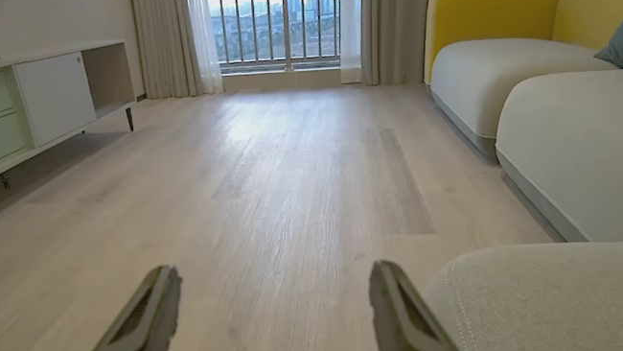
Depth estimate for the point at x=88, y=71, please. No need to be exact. 2.2 metres
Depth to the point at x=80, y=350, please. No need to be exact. 0.9 metres
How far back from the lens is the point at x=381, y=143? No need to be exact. 2.1 metres
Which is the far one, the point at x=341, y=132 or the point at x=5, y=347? the point at x=341, y=132
